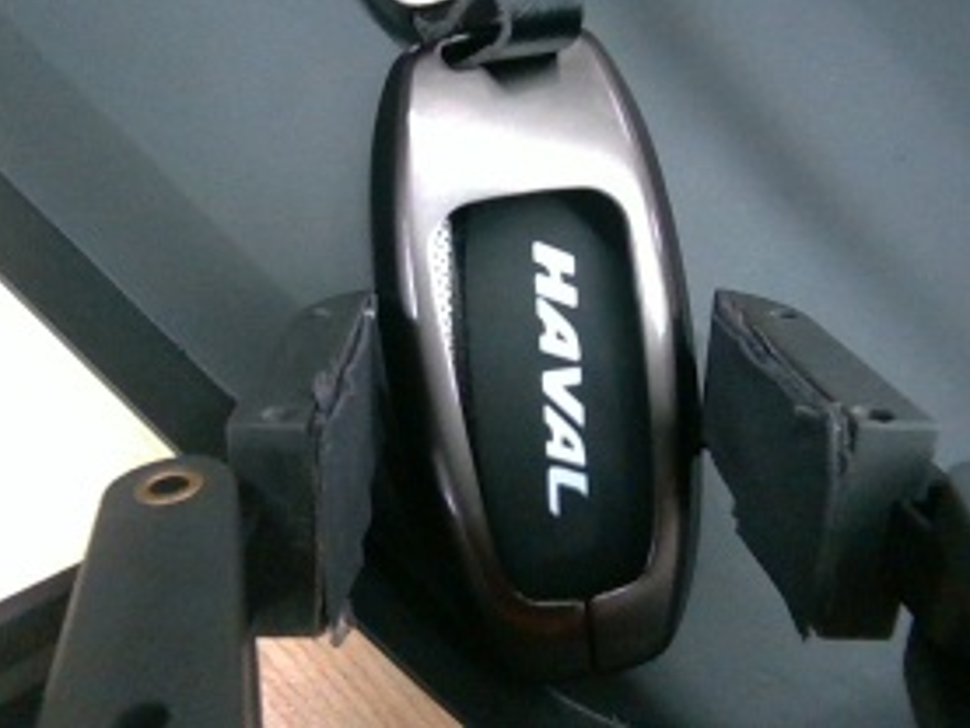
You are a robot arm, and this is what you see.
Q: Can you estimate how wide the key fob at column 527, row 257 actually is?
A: Around 0.035 metres across.
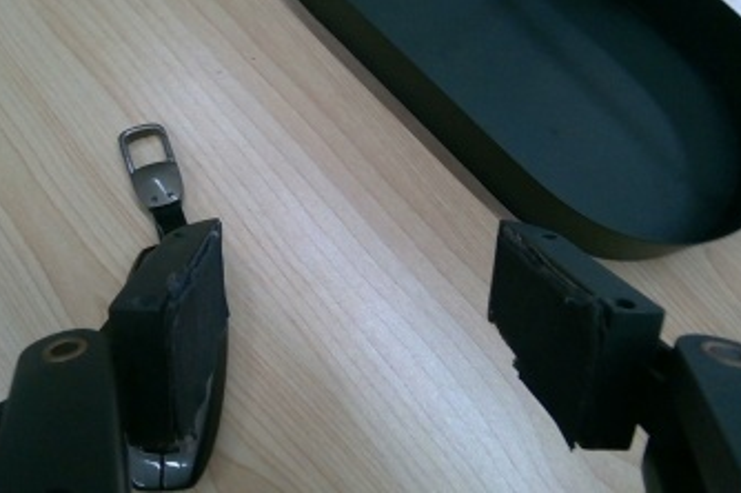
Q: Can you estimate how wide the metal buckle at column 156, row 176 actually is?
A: Around 0.021 metres across.
